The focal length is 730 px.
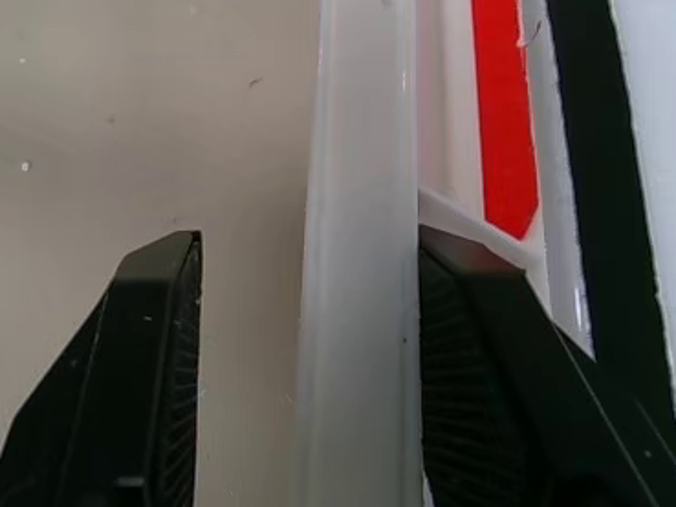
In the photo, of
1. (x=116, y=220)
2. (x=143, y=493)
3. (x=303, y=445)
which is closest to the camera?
(x=143, y=493)

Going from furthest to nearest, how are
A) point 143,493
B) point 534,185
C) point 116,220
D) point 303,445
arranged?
point 116,220 → point 534,185 → point 303,445 → point 143,493

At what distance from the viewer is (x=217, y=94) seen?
166 mm

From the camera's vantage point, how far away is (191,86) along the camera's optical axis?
0.546 feet

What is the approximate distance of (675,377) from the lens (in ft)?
0.410

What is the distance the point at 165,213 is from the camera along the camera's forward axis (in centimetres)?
15.7

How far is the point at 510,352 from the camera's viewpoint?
0.071 metres

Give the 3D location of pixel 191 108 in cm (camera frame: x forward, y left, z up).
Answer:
(16.5, 3.4, 3.4)

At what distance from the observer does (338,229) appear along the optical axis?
86 mm

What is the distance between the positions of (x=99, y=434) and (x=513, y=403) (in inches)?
1.42

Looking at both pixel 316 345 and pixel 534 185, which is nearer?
pixel 316 345

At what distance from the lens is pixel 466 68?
0.128 m

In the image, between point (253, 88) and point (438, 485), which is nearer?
point (438, 485)

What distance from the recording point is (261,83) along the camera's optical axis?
16.8 centimetres

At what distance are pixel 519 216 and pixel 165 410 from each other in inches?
2.90

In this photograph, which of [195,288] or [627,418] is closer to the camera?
[627,418]

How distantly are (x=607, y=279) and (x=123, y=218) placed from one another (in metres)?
0.097

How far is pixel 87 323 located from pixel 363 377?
0.030 metres

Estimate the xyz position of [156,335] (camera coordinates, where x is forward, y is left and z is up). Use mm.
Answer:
(70, 18, -8)

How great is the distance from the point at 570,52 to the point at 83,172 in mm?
105

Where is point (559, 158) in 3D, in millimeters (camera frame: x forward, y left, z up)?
(134, -39, 17)

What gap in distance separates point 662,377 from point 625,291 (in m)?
0.014

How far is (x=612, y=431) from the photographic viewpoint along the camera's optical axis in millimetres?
67
